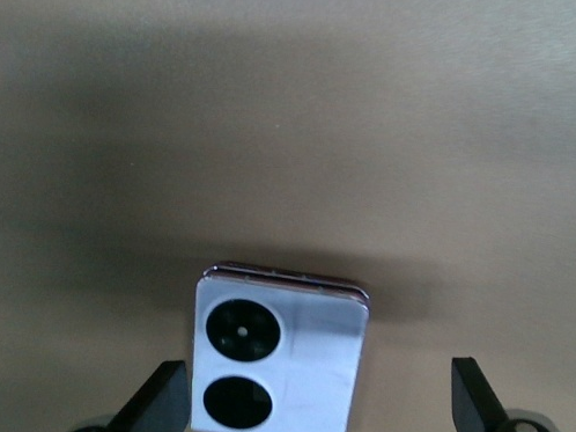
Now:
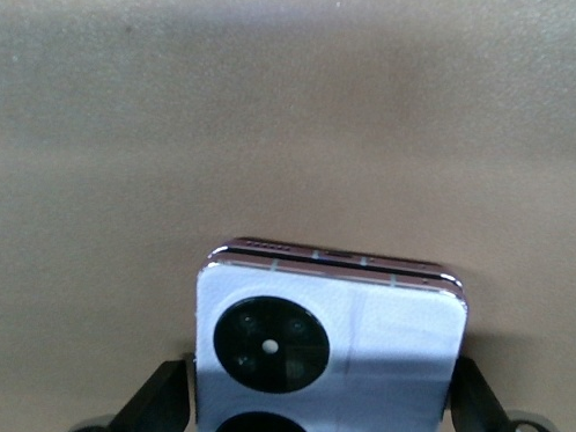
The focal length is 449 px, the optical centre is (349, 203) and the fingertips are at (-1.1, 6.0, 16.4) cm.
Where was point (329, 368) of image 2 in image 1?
[280, 346]
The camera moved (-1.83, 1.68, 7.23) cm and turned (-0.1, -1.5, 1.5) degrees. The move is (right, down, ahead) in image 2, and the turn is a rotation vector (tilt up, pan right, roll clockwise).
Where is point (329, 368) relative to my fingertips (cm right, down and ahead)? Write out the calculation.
In image 1: (280, 346)
Lens distortion: small
Without the rotation = (280, 346) rotated by (0.1, 1.5, -1.5) degrees = (296, 346)
Parallax in x = 296 - 329 = -33 px
Pixels from centre = 296 - 349 = -53 px
Depth = (focal length × move right - pixels from centre × move ahead) / parallax = (449 × (-1.83) - (-53) × 7.23) / (-33) = (-821.67 - (-383.19)) / (-33) = -438.48 / (-33) = 13.3 cm
Right of the camera = (x - centre x) × depth / focal length = (329 - 349) × 13.3 / 449 = -0.6 cm
Down from the camera = (y - centre y) × depth / focal length = (368 - 203) × 13.3 / 449 = 4.9 cm
Offset = (right, down, depth) - fingertips = (-0.6, 4.9, 13.3) - (-1.1, 6.0, 16.4) = (0.5, -1.1, -3.1) cm
If I closed now, would that point be between the fingertips? maybe
